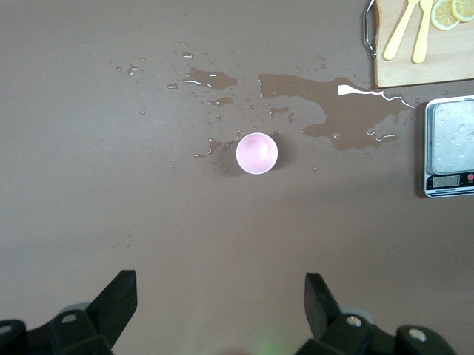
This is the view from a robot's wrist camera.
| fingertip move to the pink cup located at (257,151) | right 4.5 cm, up 8.5 cm, forward 41.7 cm |
